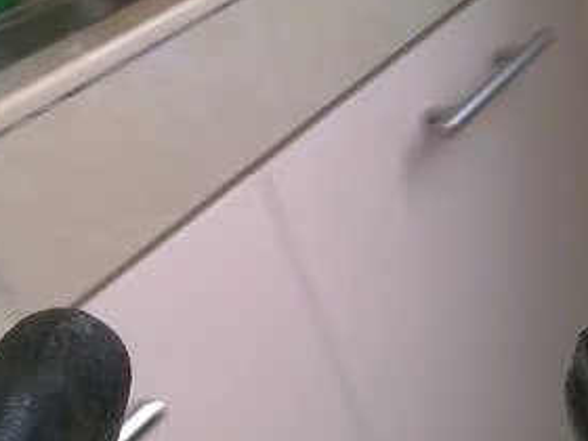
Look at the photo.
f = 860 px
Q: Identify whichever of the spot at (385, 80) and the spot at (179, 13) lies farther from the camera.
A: The spot at (385, 80).
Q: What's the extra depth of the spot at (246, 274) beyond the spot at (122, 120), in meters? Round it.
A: 0.06m.
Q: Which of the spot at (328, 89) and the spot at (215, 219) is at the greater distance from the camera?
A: The spot at (328, 89).
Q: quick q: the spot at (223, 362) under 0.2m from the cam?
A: No.
